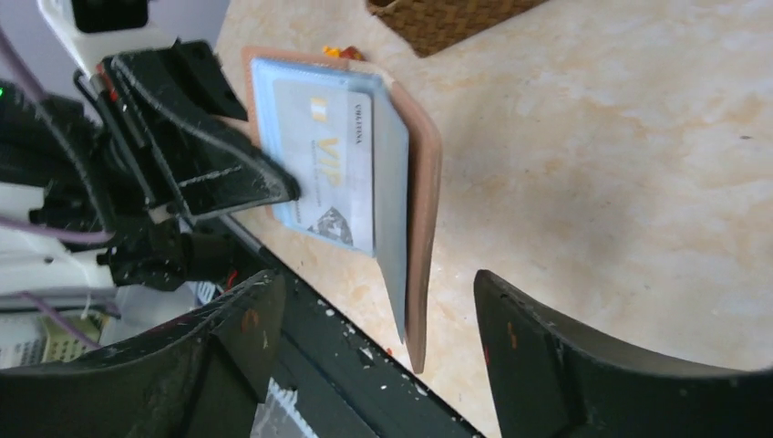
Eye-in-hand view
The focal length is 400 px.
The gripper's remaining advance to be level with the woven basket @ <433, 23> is 261 mm.
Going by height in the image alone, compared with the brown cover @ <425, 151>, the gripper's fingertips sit lower.
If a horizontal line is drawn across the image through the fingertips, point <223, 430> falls below it.
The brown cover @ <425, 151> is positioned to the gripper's right.
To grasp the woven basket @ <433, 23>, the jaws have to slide right.
